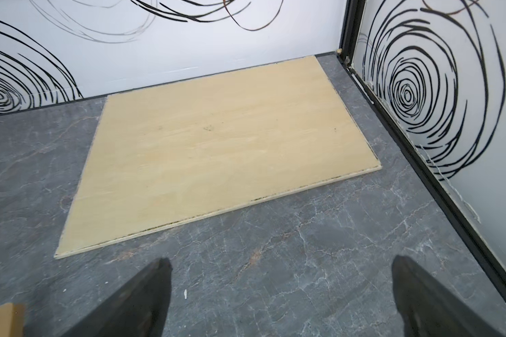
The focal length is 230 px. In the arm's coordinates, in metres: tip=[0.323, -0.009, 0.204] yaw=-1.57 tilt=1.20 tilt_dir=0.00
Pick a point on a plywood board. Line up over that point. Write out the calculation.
Plywood board: at (217, 154)
Spot straight below the gripper: (286, 324)
Error right in the picture ≈ -0.111 m
Error up in the picture ≈ 0.204 m
Picture right, in the arm's axes = (cos(yaw), sin(yaw)) = (cos(-1.57), sin(-1.57)) = (0.001, -1.000)
Picture up, in the arm's axes = (-sin(yaw), cos(yaw)) = (1.000, 0.001)
Move = error right × picture right + error up × picture up = -0.111 × (0.001, -1.000) + 0.204 × (1.000, 0.001) = (0.204, 0.111) m
Goal = tip + move = (0.323, -0.009) + (0.204, 0.111) = (0.527, 0.102) m
Distance to move = √(0.204² + 0.111²) = 0.232 m
Lined up before the move (within 0.02 m)? 0.232 ≥ 0.02, so no
